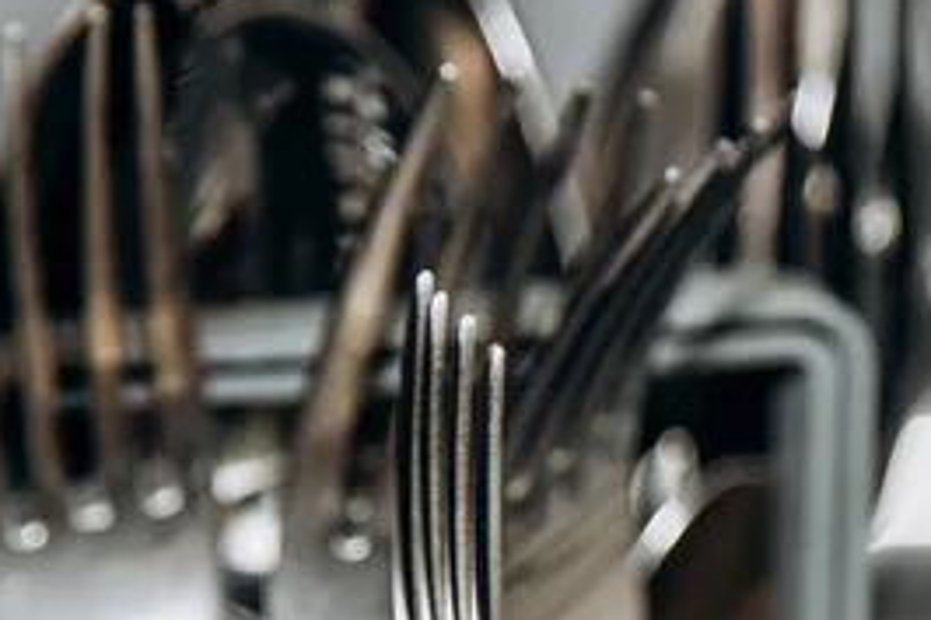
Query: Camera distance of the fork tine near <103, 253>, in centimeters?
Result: about 51.2 cm
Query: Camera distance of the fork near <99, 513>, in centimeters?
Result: about 52.3 cm
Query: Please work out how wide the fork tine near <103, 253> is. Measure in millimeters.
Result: about 3 mm
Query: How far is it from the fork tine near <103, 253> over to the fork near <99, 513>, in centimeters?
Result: about 2.5 cm
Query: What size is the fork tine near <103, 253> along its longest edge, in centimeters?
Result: about 4.2 cm
